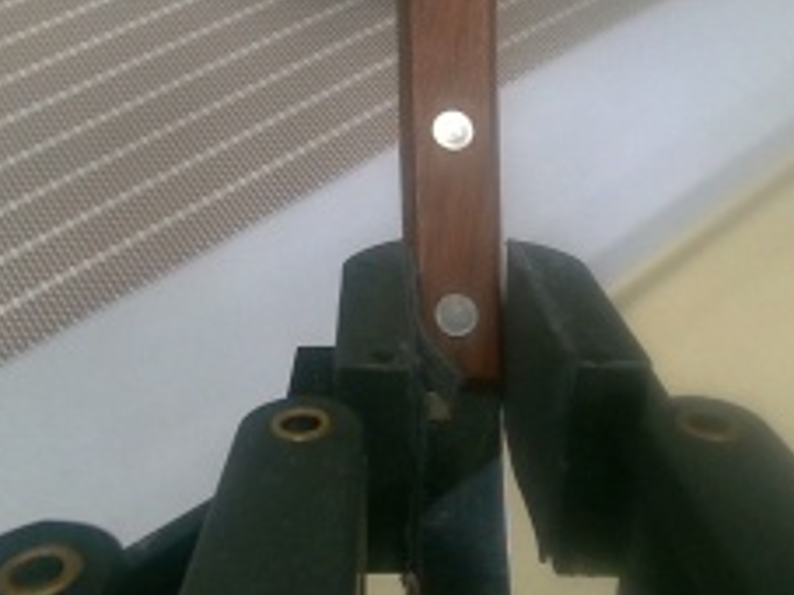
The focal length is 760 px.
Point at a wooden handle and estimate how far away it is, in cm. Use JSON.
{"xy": [459, 288], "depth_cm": 9.6}
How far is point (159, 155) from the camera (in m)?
0.21
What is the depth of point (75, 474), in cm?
17.2
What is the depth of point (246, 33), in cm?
22.8
